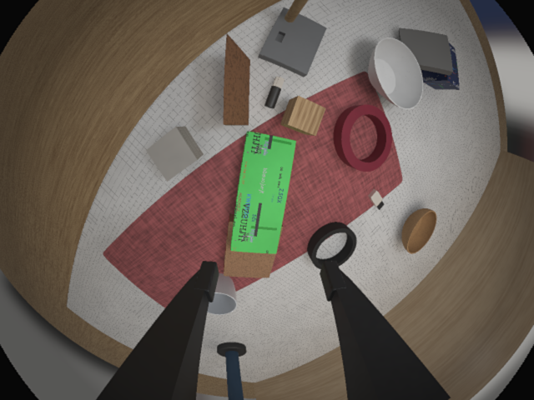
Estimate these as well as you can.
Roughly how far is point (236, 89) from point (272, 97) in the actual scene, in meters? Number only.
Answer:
0.06
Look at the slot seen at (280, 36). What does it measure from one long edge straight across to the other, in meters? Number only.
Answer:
0.01
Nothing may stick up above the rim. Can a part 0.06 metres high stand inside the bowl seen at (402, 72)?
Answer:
no
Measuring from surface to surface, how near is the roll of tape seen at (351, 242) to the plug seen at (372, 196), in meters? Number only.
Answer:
0.07
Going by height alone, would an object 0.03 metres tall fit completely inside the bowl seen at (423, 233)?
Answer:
yes
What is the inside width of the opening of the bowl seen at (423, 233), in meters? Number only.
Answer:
0.11
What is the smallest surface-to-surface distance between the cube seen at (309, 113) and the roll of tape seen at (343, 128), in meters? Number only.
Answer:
0.04
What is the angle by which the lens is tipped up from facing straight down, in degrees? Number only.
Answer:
24
